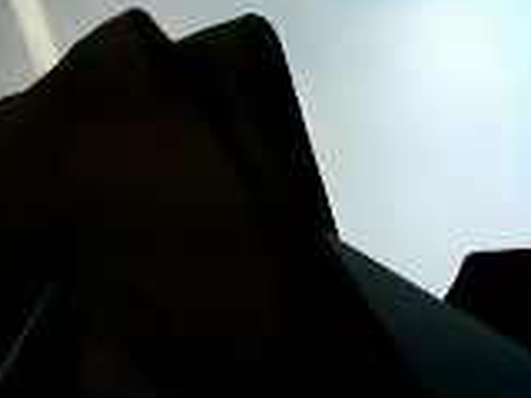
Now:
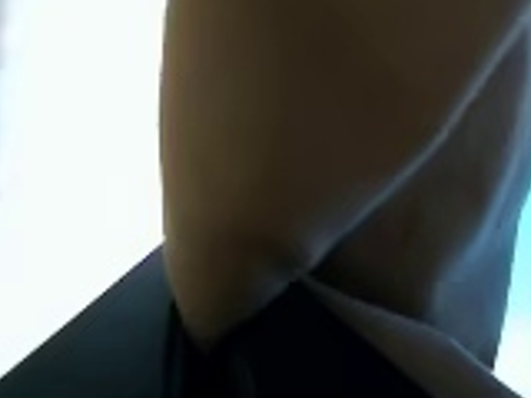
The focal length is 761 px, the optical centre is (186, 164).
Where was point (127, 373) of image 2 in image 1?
on the gripper
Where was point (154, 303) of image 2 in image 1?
on the gripper
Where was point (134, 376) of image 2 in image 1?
on the gripper
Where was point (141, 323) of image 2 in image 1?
on the gripper
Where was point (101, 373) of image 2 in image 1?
on the gripper
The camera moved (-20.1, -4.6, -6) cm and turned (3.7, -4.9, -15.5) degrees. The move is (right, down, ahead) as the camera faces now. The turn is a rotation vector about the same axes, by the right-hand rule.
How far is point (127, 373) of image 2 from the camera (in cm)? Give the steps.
In image 1: it moves with the camera, so can't triangulate
Estimated depth ≈ 10.4 cm
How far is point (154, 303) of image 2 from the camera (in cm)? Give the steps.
In image 1: it moves with the camera, so can't triangulate
Estimated depth ≈ 12.8 cm
